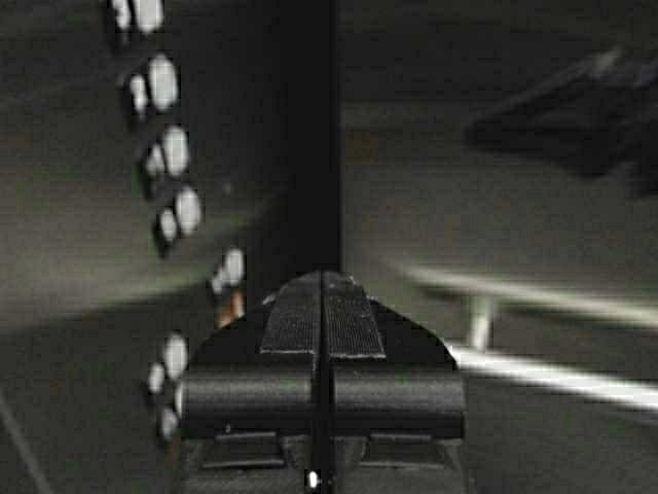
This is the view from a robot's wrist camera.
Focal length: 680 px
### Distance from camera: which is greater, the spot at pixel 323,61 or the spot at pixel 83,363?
the spot at pixel 323,61

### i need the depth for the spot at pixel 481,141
50.5 cm

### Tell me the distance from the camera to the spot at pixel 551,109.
47.2 cm

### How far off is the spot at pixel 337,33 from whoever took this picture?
48.3 cm

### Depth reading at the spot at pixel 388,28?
47.7 cm

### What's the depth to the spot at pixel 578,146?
48.3 cm

